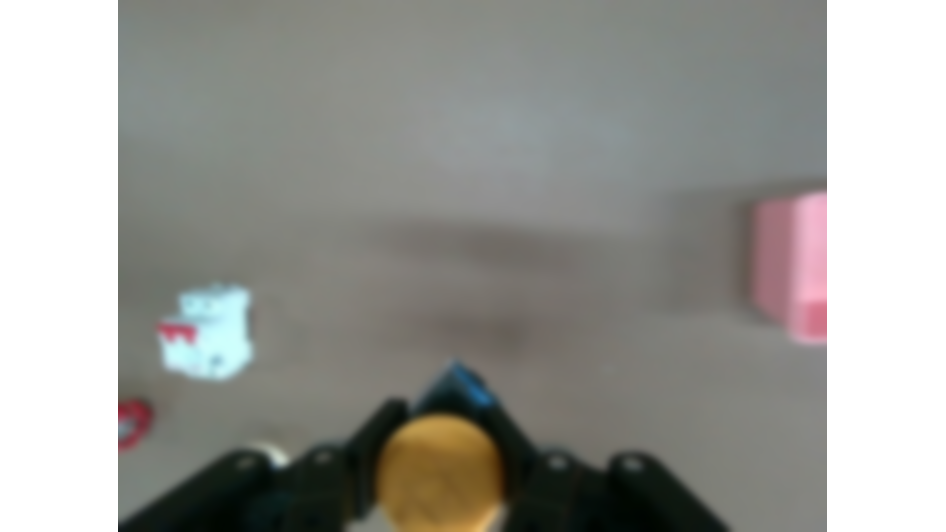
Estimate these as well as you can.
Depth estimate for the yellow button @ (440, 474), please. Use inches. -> 4.9 inches
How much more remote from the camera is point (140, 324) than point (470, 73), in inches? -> 2.7 inches
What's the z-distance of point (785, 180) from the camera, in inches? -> 14.1 inches
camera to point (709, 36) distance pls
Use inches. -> 13.4 inches
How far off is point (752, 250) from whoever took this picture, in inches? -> 14.6 inches
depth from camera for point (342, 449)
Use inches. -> 4.7 inches
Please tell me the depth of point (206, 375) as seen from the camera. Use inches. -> 14.7 inches
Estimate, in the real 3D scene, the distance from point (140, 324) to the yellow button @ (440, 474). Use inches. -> 17.5 inches
